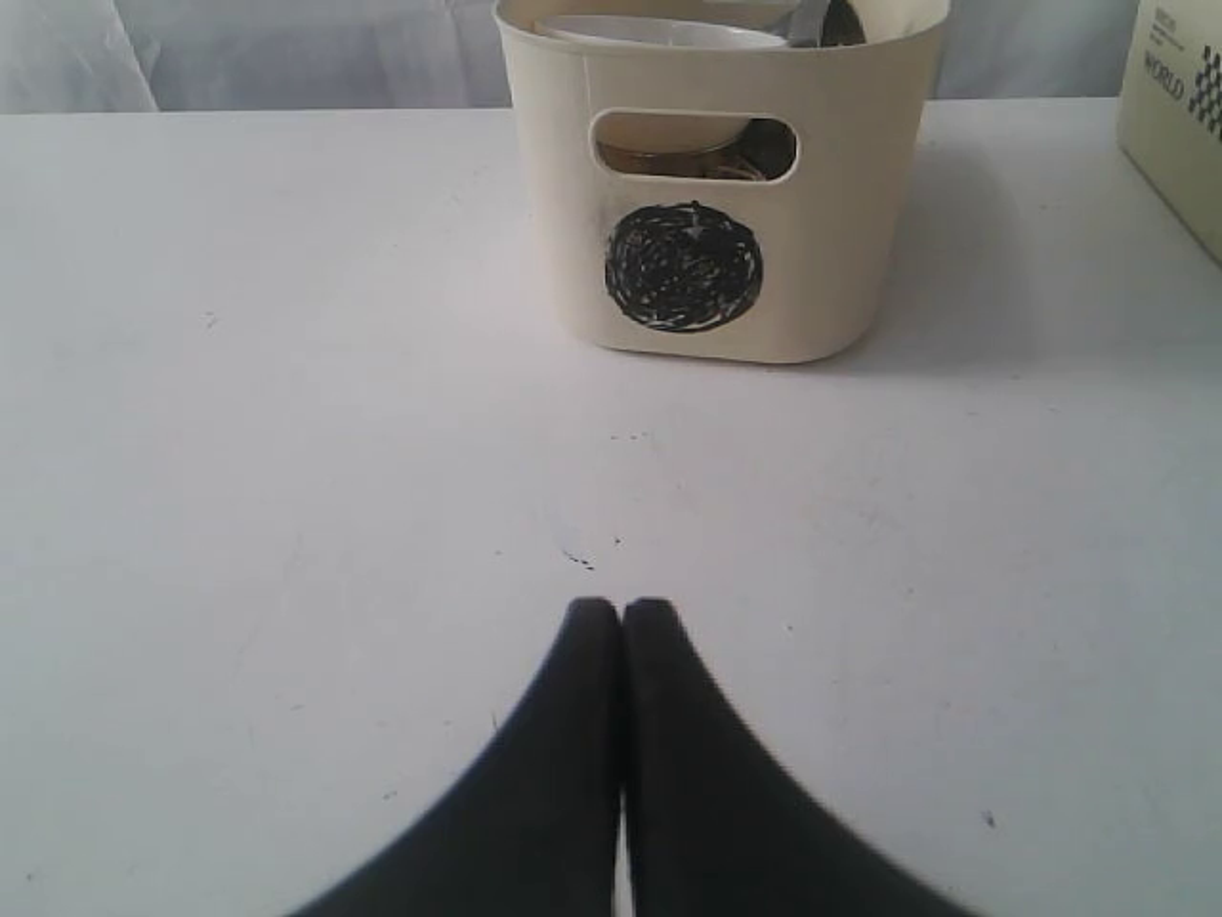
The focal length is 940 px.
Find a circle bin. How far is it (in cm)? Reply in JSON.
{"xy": [760, 272], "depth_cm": 38.3}
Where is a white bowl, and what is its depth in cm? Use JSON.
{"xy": [676, 132], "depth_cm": 38.0}
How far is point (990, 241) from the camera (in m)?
0.502
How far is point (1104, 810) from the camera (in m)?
0.254
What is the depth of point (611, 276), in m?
0.402
